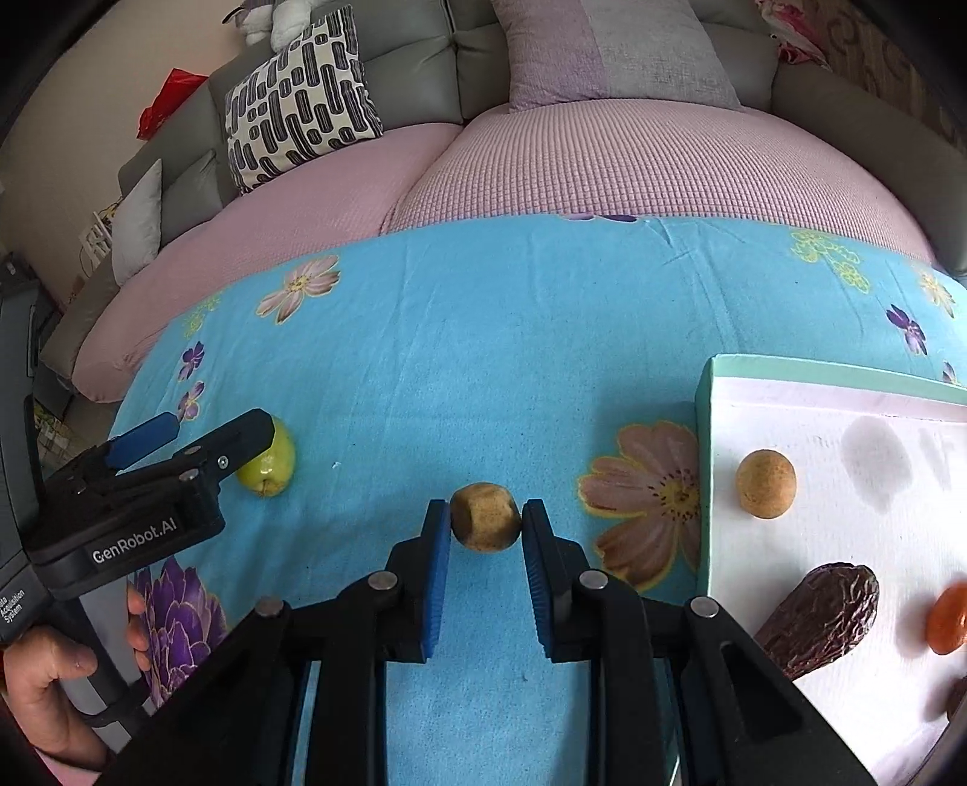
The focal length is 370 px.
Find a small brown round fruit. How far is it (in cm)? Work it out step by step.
Position in the image: (485, 516)
Opposite edges: (482, 482), (489, 553)
Apparent size = √((489 - 482)² + (553 - 482)²) = 71 px
Actual size ≈ 2.3 cm
Distance from the camera = focal length × actual size / apparent size = 370 × 2.3 / 71 = 12.0 cm
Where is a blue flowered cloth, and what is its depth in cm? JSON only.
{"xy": [514, 338], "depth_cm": 19.3}
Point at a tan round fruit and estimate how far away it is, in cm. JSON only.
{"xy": [764, 483], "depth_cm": 10.2}
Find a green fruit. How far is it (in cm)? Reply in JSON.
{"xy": [271, 462], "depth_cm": 17.1}
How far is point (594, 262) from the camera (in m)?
0.210
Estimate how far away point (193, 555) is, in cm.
16.9
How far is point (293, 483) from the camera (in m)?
0.182
